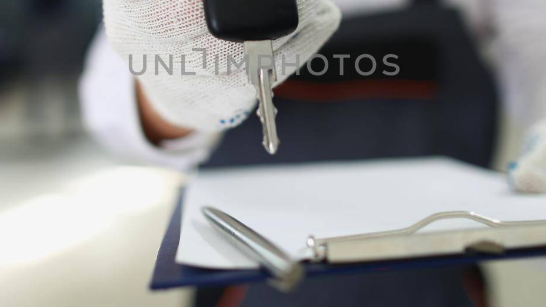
Input: How wide should I open the fingers to get around the silver pen? Answer in a sentence.
Output: The estimated width of the silver pen is 0.9 centimeters.
